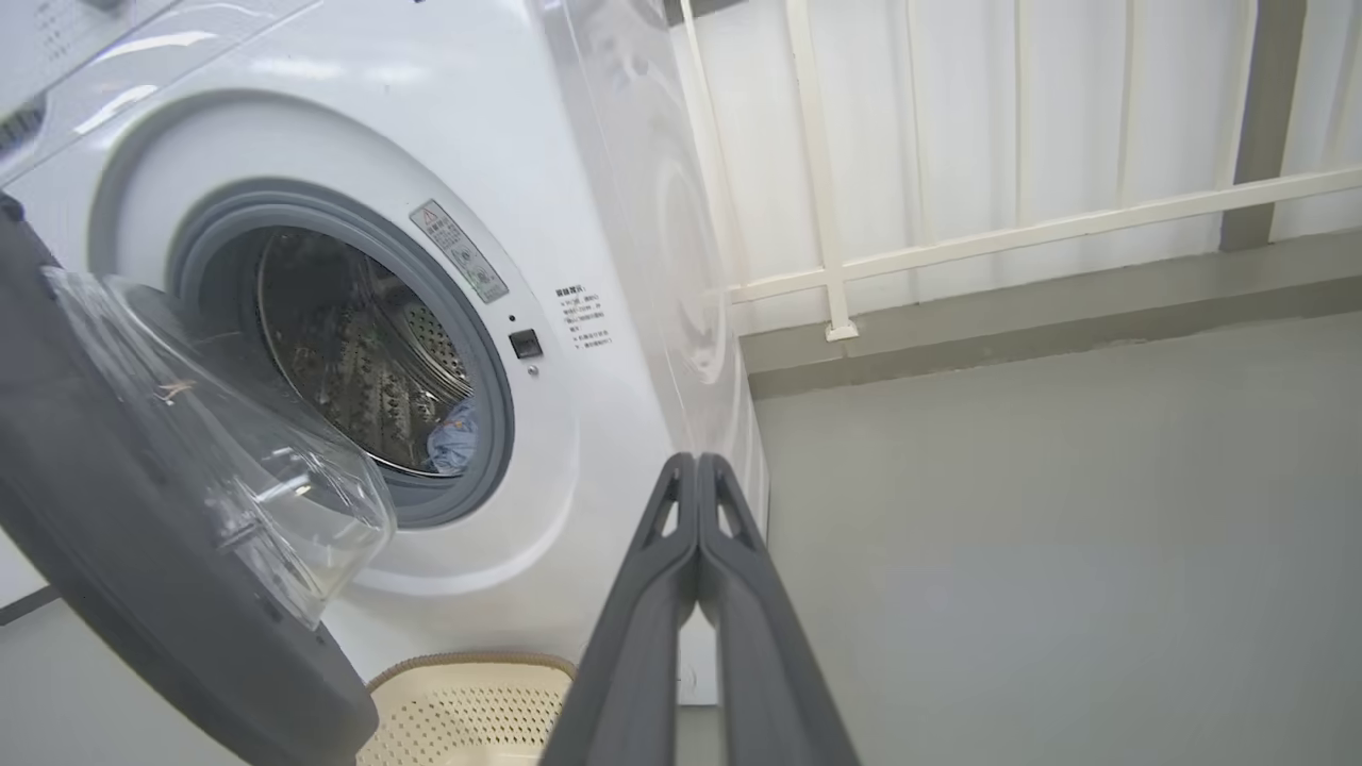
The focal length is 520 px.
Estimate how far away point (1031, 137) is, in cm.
100.0
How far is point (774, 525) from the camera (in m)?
0.81
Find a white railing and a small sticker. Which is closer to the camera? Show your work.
White railing: pixel (1231, 195), depth: about 95.4 cm
Small sticker: pixel (432, 219), depth: about 36.9 cm
Depths: 36.9 < 95.4
Closer to the camera: small sticker
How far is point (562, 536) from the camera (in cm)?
46.1
